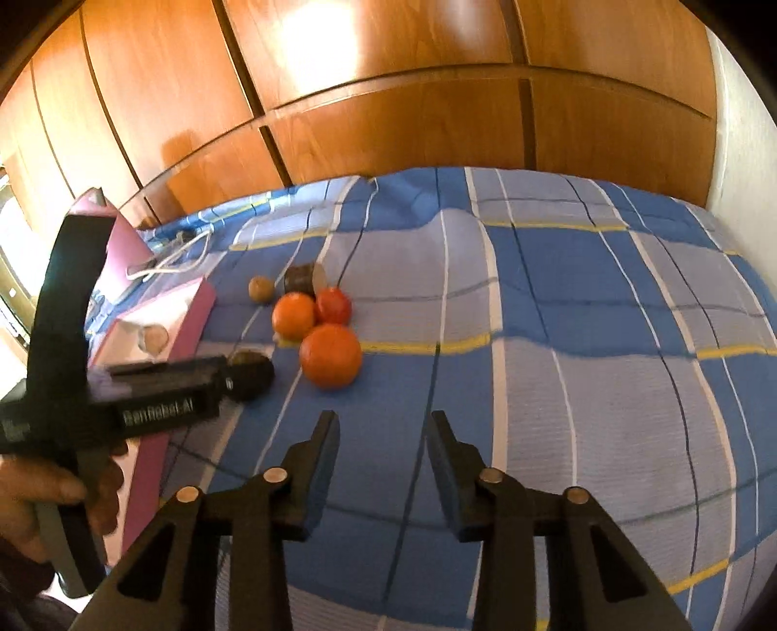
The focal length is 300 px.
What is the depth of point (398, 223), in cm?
30.3
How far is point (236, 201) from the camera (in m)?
0.46
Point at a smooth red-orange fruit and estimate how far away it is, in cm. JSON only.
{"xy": [330, 353], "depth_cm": 17.2}
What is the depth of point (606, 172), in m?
0.30
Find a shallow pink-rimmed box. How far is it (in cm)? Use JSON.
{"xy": [190, 309], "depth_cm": 24.8}
